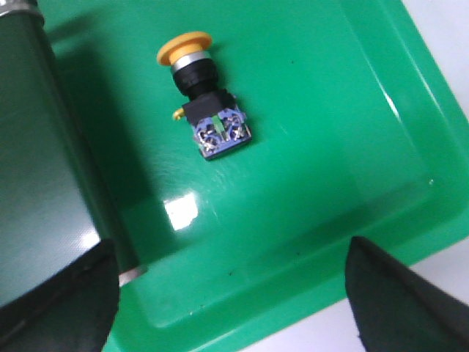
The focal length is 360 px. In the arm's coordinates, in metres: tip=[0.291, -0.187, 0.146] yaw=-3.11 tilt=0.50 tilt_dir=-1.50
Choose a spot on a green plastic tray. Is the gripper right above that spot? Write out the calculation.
Green plastic tray: pixel (357, 152)
Going straight down, the gripper lands at: (244, 241)
Offset right in the image ≈ 0.081 m
Offset up in the image ≈ 0.059 m
Image right, in the arm's axes = (cos(yaw), sin(yaw)) = (cos(-3.11), sin(-3.11)) = (-1.000, -0.032)
Image up, in the arm's axes = (-sin(yaw), cos(yaw)) = (0.032, -1.000)
Move = offset right * image right + offset up * image up = 0.081 * (-1.000, -0.032) + 0.059 * (0.032, -1.000) = (-0.079, -0.062) m
Goal = tip + move = (0.291, -0.187) + (-0.079, -0.062) = (0.212, -0.249) m
Length of the move = sqrt((-0.079)^2 + (-0.062)^2) = 0.100 m
Lined up (within 0.02 m)? 0.100 >= 0.02, so no
